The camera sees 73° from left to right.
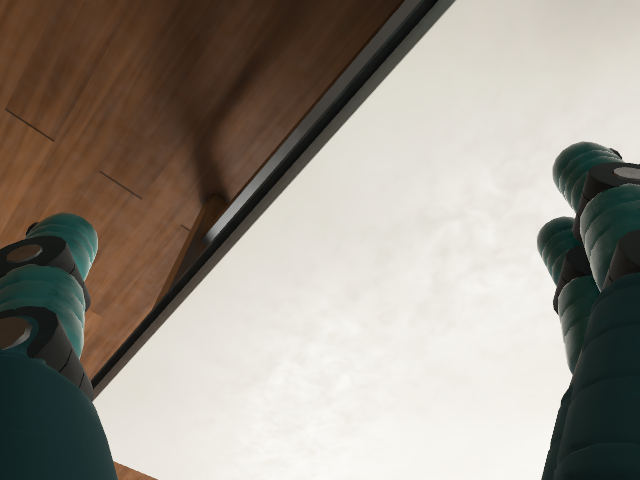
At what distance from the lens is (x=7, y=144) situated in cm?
124.6

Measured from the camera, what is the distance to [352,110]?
0.431 m

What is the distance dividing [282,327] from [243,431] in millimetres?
227

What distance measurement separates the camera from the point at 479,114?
42.7cm

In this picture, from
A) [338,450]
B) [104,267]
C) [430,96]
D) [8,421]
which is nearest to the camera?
[8,421]

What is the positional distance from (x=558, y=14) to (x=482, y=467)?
0.688 m

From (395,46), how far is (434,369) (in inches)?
16.73

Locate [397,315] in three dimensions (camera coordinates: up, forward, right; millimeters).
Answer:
(-97, 560, 100)

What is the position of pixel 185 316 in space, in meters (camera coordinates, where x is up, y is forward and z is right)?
(-0.098, 0.557, -0.173)

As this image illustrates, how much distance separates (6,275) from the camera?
0.318 feet

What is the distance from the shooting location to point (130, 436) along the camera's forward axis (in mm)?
683

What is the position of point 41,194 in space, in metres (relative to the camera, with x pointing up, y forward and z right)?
(0.139, 1.328, -0.852)

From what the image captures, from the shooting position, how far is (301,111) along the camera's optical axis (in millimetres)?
1207

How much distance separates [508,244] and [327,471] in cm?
49.8

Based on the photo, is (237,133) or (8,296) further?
(237,133)

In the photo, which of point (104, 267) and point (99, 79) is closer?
point (99, 79)

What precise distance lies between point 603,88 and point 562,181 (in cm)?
38.9

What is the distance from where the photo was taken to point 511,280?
533 millimetres

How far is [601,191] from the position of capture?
0.095 meters

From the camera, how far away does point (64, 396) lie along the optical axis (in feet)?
0.225

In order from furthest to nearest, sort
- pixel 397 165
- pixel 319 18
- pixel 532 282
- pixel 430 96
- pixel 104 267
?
pixel 104 267 > pixel 319 18 > pixel 532 282 > pixel 397 165 > pixel 430 96

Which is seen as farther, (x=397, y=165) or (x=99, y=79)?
(x=99, y=79)

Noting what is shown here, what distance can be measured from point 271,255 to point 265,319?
100mm
